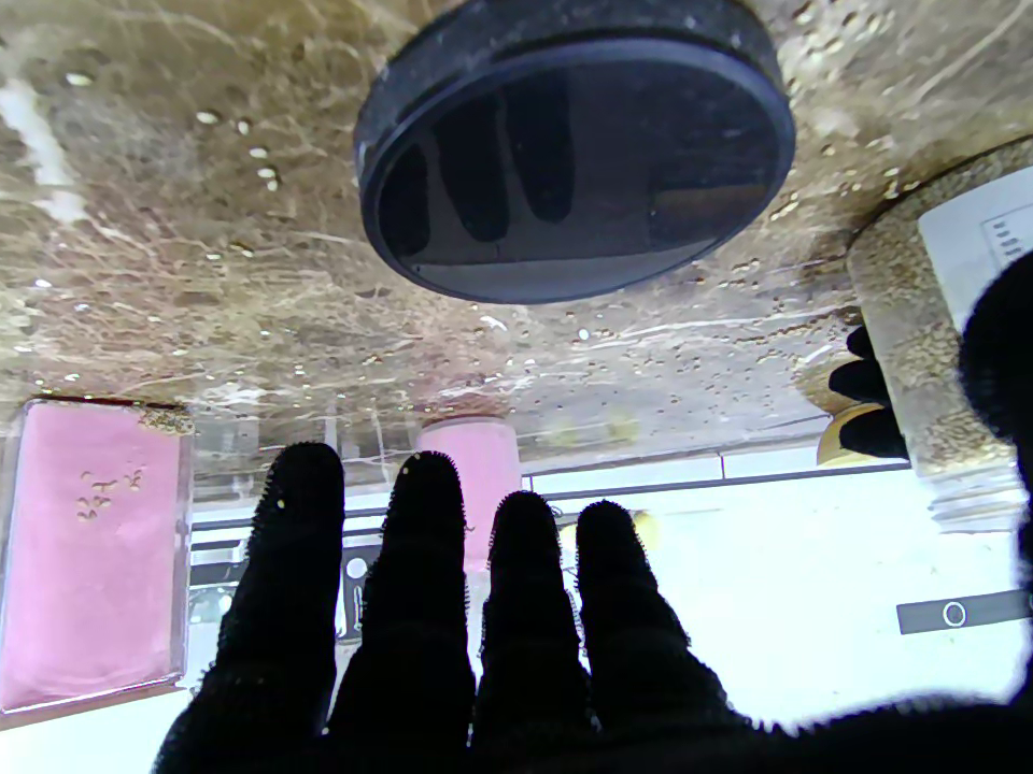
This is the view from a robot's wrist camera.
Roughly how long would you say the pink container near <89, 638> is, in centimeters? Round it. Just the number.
10

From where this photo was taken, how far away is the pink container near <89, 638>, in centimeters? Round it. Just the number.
21

